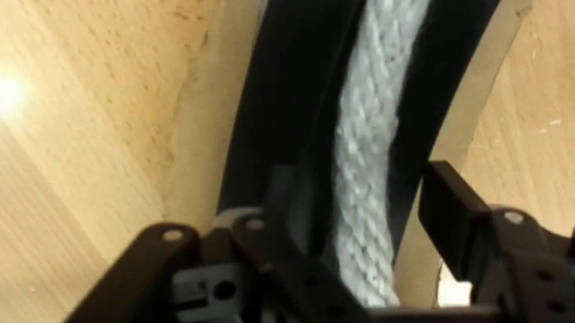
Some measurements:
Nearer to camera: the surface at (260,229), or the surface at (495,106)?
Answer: Looking at the surface at (260,229) and the surface at (495,106), what sits nearer the lens is the surface at (260,229).
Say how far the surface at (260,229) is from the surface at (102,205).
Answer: The distance of the surface at (260,229) from the surface at (102,205) is about 12.7 cm.
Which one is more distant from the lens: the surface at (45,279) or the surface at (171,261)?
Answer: Given the surface at (45,279) and the surface at (171,261), the farther one from the lens is the surface at (45,279).
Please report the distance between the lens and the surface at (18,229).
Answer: The camera is separated from the surface at (18,229) by 22.3 cm.
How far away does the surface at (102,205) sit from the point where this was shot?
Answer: The surface at (102,205) has a depth from the camera of 22.2 cm.
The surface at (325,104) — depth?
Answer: The depth of the surface at (325,104) is 14.3 cm.
